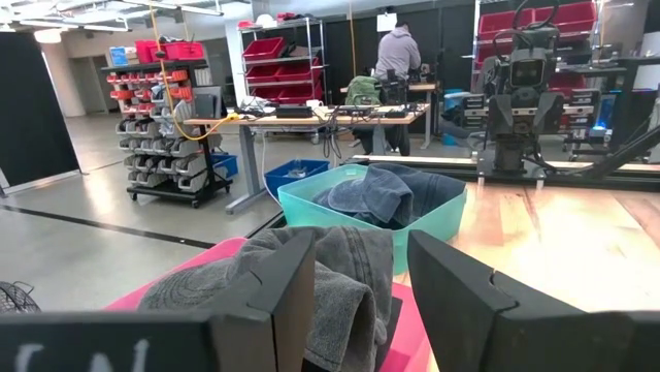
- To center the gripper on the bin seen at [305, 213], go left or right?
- Left.
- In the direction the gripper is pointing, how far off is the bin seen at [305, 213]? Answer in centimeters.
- 37.2cm.
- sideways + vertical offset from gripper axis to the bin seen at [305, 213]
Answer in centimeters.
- Left 5.3cm, then down 15.4cm.
